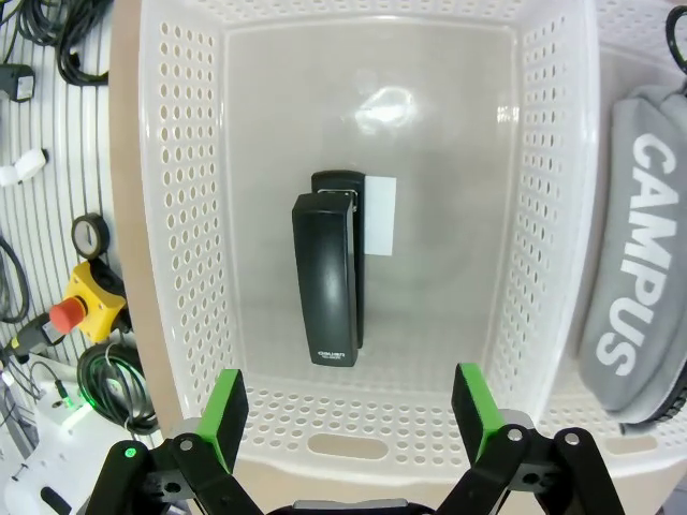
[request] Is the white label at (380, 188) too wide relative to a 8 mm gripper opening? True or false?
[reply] true
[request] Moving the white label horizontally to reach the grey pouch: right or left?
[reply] right
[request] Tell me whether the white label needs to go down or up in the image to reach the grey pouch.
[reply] down
